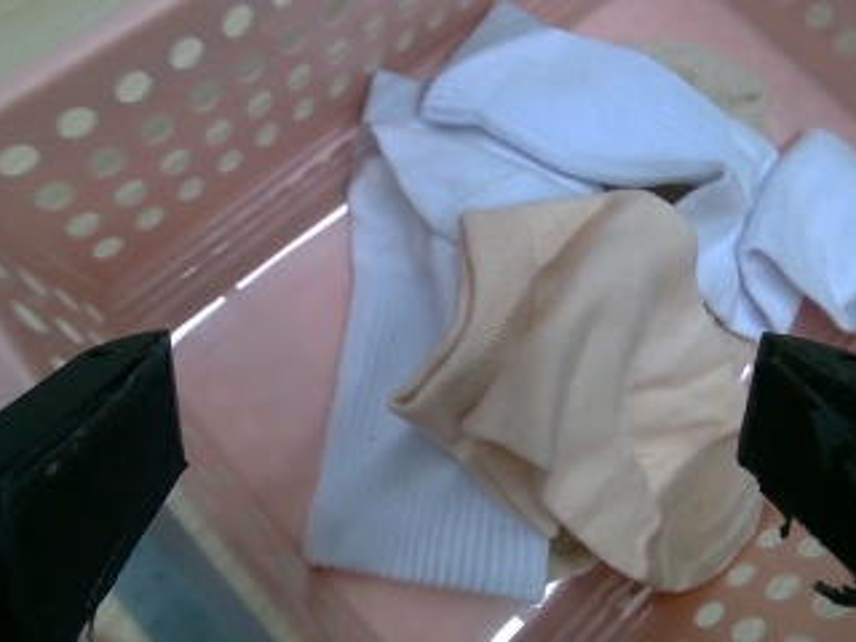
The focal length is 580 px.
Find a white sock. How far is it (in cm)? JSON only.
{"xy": [843, 242], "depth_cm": 20.9}
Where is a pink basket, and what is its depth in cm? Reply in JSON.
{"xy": [84, 209], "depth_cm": 15.2}
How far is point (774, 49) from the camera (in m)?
0.242
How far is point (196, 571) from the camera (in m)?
0.101
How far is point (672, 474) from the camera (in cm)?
18.7
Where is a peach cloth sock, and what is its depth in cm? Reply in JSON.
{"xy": [576, 391], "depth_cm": 14.2}
